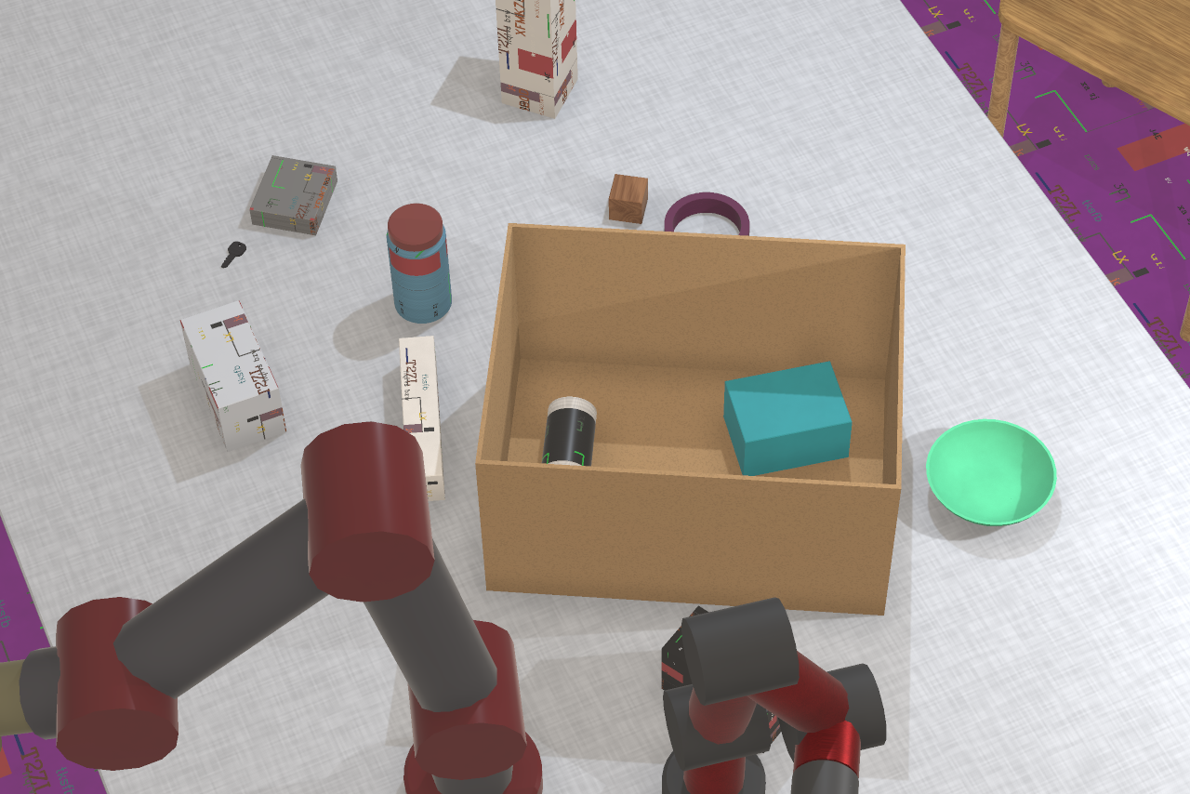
The surface at (x=804, y=607) sits 263 centimetres from the camera.
The Euclidean distance from the box located at (x=294, y=195) to the surface at (x=980, y=428) measures 81 centimetres.
The cube located at (x=628, y=198) has a depth from the camera of 292 centimetres.
